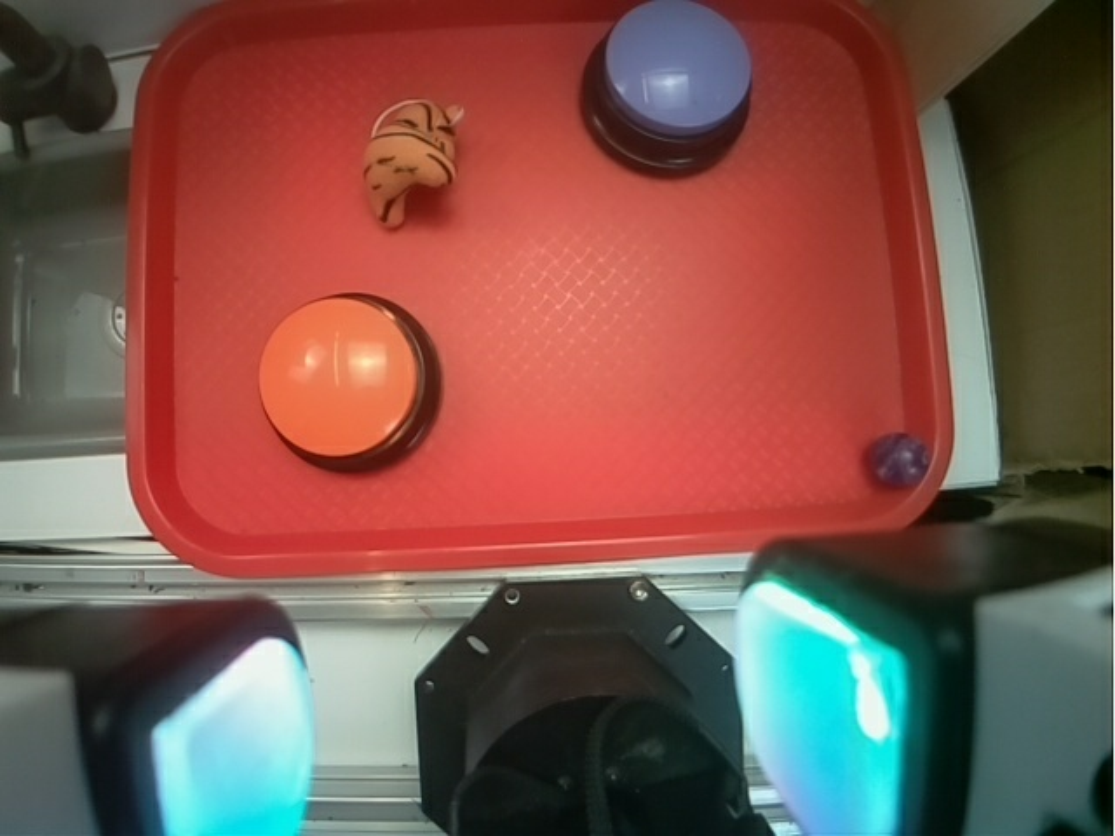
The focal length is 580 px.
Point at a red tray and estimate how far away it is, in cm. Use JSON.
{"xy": [523, 347], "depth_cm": 30.0}
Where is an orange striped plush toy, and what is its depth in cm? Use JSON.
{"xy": [408, 159], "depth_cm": 27.2}
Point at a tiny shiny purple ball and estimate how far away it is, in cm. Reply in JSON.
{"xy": [898, 458], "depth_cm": 27.9}
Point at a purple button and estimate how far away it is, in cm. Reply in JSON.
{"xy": [673, 80], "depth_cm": 27.7}
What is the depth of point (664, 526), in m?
0.289
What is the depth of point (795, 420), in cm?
30.1
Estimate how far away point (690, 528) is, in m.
0.288
